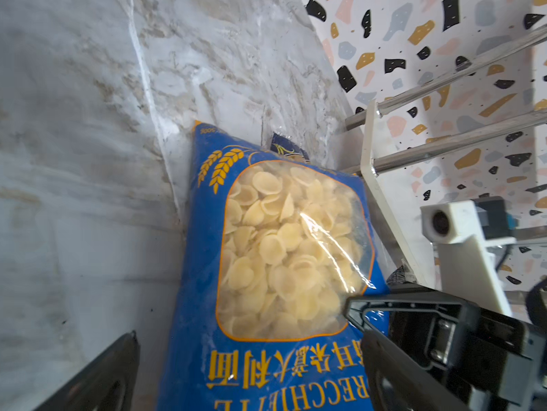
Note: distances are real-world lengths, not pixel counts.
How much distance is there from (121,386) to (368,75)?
657 mm

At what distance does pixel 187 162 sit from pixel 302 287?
0.137 m

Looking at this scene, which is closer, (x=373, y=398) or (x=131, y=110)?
(x=373, y=398)

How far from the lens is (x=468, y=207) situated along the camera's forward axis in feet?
0.648

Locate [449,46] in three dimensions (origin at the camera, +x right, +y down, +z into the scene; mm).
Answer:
(339, -288, 504)

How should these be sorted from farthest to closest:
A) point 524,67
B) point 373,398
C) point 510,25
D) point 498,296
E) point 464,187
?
point 464,187 > point 524,67 > point 510,25 > point 498,296 > point 373,398

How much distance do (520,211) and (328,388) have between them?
2.901ft

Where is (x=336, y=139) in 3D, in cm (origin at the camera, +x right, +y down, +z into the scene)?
(12.1, -11.9, 47.6)

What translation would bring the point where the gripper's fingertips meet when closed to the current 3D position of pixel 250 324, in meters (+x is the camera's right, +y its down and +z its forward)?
(-0.004, 0.014, 0.048)

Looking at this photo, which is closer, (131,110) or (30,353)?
(30,353)

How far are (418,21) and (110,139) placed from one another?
0.581m

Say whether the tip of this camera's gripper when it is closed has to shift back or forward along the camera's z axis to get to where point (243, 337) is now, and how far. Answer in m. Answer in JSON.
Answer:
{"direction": "forward", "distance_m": 0.044}

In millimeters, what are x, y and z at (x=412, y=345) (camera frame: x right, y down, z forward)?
(108, 103, 188)

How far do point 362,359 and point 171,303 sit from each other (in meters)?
0.135

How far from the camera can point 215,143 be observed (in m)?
0.185

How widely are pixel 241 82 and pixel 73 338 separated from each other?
271mm

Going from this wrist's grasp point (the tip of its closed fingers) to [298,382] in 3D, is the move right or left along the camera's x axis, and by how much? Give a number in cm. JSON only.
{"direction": "right", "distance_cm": 2.5}

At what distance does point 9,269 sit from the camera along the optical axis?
10.5 centimetres

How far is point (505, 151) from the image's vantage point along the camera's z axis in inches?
24.47

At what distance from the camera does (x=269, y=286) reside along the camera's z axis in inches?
5.97

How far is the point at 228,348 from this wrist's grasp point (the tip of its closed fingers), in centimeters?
4.8

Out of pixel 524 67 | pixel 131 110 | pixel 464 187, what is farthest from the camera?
pixel 464 187

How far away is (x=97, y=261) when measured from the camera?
13.5cm

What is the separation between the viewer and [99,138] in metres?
0.149

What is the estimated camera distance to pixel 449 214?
0.203 metres

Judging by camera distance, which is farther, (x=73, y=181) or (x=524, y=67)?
(x=524, y=67)

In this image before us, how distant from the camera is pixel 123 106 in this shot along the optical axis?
0.543ft
